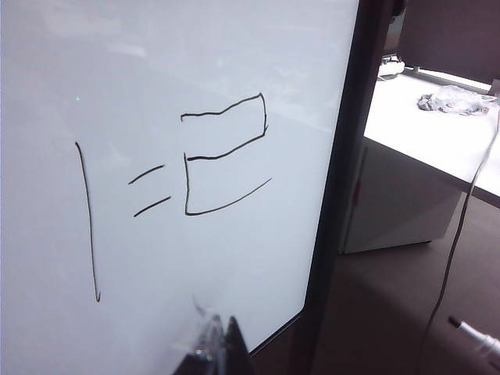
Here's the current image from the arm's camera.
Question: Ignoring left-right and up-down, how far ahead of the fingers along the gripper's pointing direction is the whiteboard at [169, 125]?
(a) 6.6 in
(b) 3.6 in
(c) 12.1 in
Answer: a

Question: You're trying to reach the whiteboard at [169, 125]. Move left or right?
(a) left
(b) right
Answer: a

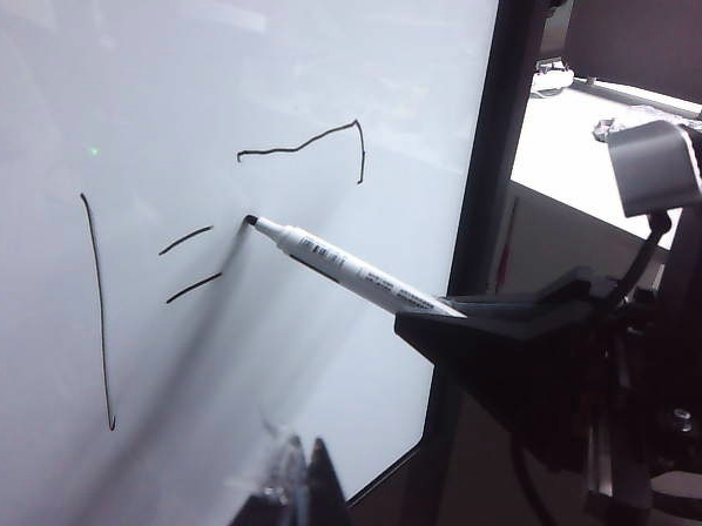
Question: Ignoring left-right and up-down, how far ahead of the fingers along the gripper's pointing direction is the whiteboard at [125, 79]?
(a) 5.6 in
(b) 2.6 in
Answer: a

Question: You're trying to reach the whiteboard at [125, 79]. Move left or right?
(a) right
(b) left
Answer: b

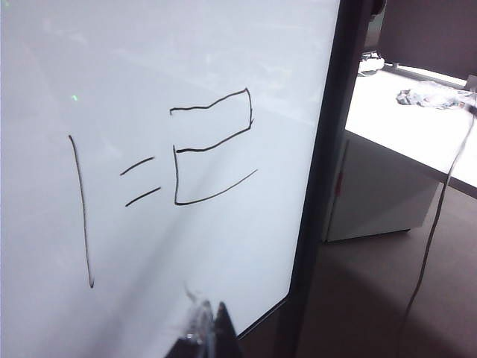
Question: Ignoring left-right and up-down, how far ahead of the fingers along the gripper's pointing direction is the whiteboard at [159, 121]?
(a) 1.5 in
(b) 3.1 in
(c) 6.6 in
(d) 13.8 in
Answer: c

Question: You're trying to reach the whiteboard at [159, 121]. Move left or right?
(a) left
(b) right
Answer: a

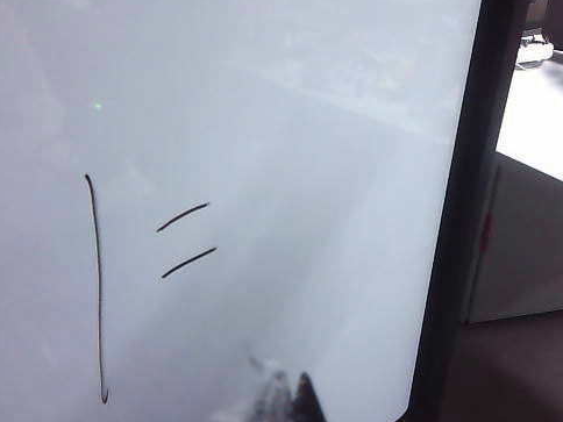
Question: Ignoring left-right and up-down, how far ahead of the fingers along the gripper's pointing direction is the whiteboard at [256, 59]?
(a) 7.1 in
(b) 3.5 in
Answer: a

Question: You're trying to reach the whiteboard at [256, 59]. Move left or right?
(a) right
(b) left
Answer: b

